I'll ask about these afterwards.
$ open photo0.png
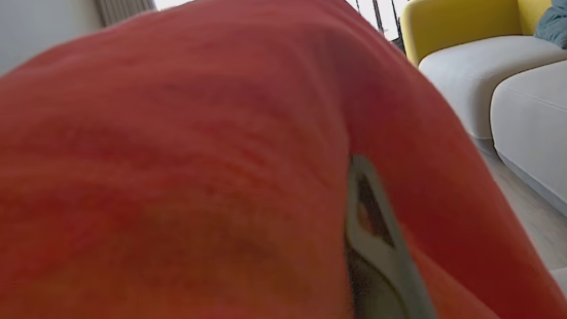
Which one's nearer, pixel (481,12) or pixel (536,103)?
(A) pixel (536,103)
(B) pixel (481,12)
(A) pixel (536,103)
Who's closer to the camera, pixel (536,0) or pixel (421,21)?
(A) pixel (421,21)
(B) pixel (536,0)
(B) pixel (536,0)
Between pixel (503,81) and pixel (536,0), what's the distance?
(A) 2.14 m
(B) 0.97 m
(B) 0.97 m
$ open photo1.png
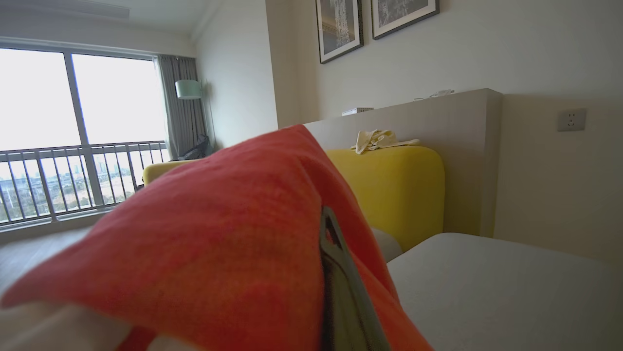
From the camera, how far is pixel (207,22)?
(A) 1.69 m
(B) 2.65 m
(B) 2.65 m
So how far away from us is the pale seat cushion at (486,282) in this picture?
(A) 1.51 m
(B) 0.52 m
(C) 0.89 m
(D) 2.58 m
(B) 0.52 m
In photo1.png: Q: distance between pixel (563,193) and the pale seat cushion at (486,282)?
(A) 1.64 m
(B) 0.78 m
(B) 0.78 m
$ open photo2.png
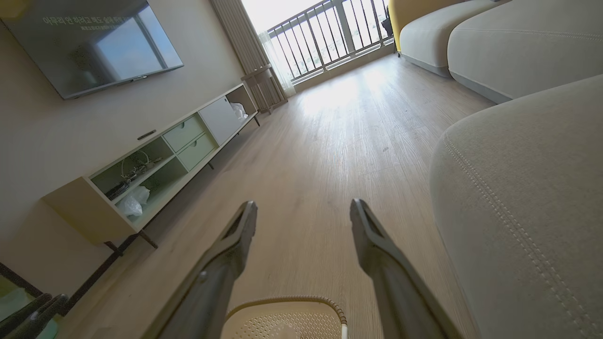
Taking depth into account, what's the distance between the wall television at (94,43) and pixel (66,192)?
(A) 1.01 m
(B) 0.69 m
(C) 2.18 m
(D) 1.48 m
(A) 1.01 m
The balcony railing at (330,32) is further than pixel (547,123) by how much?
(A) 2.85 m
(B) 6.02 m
(A) 2.85 m
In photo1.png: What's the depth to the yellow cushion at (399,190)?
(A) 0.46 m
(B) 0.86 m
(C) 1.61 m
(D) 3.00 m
(B) 0.86 m
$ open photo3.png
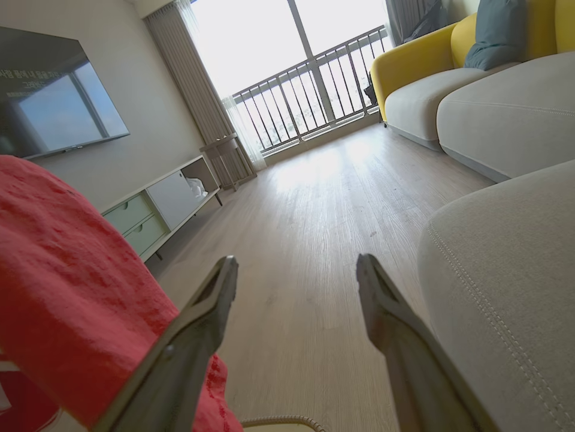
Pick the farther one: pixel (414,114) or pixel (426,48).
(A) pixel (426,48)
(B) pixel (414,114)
(A) pixel (426,48)
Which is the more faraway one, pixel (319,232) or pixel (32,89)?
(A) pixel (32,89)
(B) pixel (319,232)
(A) pixel (32,89)
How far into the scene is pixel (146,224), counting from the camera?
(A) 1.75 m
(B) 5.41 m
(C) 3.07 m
(A) 1.75 m
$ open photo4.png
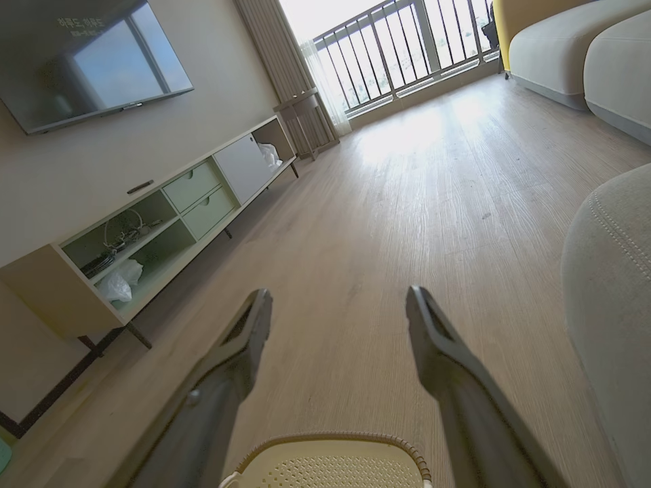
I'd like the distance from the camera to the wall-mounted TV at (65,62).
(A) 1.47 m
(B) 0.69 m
(A) 1.47 m
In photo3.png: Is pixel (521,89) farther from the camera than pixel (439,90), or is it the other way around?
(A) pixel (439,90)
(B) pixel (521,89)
(A) pixel (439,90)
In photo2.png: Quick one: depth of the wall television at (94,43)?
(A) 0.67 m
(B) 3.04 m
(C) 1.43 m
(C) 1.43 m
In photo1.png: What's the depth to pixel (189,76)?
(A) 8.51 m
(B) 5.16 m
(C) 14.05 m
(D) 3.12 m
(D) 3.12 m
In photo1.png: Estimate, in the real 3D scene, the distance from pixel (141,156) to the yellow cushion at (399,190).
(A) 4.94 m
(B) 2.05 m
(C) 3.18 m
(C) 3.18 m
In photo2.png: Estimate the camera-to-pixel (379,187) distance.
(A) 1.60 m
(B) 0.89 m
(B) 0.89 m
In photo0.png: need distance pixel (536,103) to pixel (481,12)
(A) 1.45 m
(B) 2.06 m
(A) 1.45 m
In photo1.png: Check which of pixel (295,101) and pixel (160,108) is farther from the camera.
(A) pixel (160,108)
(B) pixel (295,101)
(A) pixel (160,108)
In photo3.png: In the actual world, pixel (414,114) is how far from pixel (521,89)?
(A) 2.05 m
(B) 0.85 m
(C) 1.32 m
(B) 0.85 m
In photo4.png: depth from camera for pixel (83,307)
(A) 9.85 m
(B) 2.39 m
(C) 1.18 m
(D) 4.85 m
(C) 1.18 m
